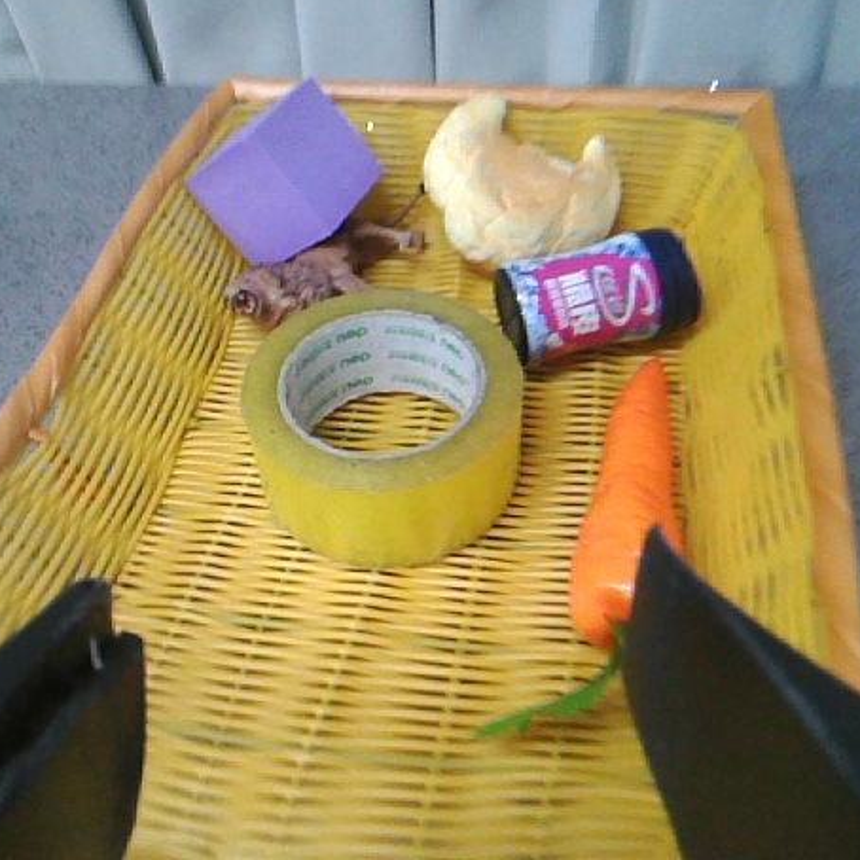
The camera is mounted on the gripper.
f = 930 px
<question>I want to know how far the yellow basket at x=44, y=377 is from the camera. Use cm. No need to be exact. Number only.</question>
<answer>38</answer>
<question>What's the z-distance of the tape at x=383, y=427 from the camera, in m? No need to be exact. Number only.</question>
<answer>0.42</answer>
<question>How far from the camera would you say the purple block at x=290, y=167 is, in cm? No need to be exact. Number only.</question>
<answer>44</answer>
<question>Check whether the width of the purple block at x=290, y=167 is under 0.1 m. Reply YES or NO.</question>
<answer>YES</answer>
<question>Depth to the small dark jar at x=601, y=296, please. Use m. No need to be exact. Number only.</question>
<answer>0.40</answer>
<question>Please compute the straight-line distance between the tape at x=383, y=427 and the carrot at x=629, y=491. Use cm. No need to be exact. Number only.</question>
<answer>12</answer>
